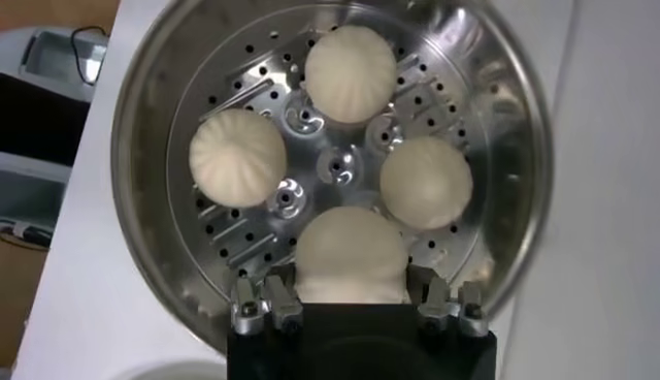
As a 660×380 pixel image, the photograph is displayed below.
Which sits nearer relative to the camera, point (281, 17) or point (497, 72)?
point (497, 72)

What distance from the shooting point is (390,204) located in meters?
0.279

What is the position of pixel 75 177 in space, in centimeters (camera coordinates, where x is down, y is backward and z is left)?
(-1.8, -41.6, 32.1)

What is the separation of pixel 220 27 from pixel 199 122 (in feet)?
0.256

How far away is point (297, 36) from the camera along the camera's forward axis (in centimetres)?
29.5

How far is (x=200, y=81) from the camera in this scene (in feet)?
0.939

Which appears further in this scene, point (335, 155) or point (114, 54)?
point (114, 54)

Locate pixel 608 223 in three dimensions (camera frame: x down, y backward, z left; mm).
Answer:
(45, -471, -387)

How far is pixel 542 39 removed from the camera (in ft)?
1.566

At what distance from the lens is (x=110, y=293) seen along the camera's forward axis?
0.412 m

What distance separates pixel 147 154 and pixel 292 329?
17.7 cm

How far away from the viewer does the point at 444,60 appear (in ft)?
0.988

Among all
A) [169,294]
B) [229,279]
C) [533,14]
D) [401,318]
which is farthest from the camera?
[533,14]

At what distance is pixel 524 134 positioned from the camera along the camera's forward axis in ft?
0.807

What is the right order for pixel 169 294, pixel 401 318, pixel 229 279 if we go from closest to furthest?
pixel 401 318 < pixel 169 294 < pixel 229 279

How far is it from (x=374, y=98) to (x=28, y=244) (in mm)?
1280

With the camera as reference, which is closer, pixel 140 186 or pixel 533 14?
pixel 140 186

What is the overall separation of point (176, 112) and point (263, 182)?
0.103m

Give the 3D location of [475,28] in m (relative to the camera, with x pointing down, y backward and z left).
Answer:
(-0.118, -0.244, -0.103)

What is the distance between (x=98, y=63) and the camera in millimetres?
946

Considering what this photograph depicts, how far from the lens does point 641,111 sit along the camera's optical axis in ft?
1.572

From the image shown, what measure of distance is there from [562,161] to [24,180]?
119.0cm

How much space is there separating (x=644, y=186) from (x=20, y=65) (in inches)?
55.05
